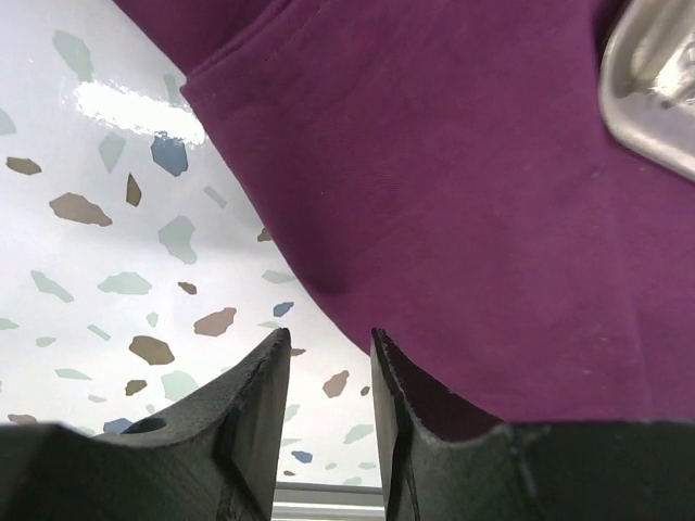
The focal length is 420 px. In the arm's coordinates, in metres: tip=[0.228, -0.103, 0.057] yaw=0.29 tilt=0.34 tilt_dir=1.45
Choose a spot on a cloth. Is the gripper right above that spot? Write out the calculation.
Cloth: at (418, 147)
Where the gripper would land: (320, 268)
Offset right in the picture ≈ 0.039 m
Offset up in the picture ≈ 0.052 m
Picture right, in the arm's axes = (cos(yaw), sin(yaw)) = (cos(0.29), sin(0.29)) = (0.958, 0.286)
Picture up, in the arm's axes = (-sin(yaw), cos(yaw)) = (-0.286, 0.958)
Move = offset right × picture right + offset up × picture up = 0.039 × (0.958, 0.286) + 0.052 × (-0.286, 0.958) = (0.022, 0.061) m
Goal = tip + move = (0.228, -0.103) + (0.022, 0.061) = (0.250, -0.042) m
Length of the move = √(0.022² + 0.061²) = 0.065 m
Lined up (within 0.02 m)? 0.065 ≥ 0.02, so no
